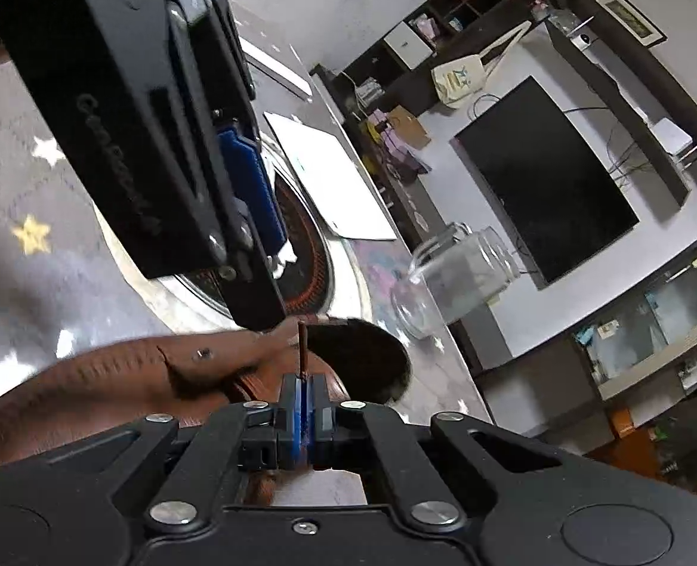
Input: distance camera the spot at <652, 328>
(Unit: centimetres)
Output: 170 centimeters.
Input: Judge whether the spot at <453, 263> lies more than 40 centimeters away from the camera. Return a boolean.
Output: True
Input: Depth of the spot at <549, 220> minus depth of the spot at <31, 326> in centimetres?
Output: 208 centimeters.
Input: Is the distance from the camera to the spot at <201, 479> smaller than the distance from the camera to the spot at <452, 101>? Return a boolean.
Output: True
